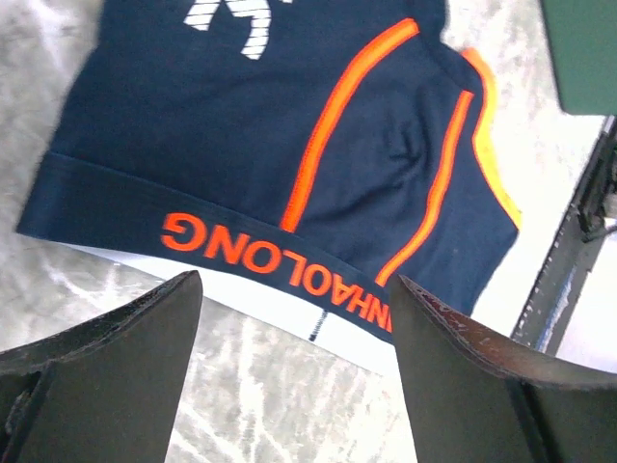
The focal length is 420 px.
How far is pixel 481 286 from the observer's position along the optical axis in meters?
0.366

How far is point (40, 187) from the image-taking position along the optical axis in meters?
0.153

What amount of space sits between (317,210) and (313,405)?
0.124 m

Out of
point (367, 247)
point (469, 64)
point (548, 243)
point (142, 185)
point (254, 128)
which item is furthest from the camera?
point (548, 243)

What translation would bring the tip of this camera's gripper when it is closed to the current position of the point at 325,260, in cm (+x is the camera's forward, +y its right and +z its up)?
(8.7, 1.5, 0.2)

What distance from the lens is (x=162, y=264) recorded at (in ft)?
0.611

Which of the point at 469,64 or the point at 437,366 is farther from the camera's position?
the point at 469,64

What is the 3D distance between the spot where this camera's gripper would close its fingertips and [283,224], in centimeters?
7.1

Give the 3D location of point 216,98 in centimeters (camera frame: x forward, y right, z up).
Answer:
(18.6, -4.1, 5.9)

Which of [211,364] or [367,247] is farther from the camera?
[367,247]

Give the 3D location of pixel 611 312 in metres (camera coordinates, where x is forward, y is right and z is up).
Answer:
(0.641, 0.475, -0.126)

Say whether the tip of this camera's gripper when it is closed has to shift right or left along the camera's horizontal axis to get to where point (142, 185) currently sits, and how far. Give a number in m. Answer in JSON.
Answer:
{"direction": "left", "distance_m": 0.064}

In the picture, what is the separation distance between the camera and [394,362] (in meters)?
0.305

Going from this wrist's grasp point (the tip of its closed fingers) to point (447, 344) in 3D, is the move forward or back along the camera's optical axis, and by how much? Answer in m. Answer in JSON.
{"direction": "back", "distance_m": 0.064}

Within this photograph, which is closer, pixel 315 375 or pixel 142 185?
pixel 142 185

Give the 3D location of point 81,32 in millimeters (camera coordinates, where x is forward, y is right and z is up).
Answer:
(156, -85, 75)

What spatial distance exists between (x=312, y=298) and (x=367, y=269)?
0.045 m

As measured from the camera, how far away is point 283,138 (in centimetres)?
21.0

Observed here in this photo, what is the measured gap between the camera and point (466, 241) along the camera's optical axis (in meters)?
0.334

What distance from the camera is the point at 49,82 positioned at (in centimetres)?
15.2

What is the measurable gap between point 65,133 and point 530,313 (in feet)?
1.510

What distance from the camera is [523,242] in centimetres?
41.2

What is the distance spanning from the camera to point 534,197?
0.414 meters

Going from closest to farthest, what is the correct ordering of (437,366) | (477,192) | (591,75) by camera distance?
(437,366) < (477,192) < (591,75)

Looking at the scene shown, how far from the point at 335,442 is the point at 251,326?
4.63 inches

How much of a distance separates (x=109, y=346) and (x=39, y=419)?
0.072 ft

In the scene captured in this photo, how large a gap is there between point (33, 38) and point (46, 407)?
0.139 metres
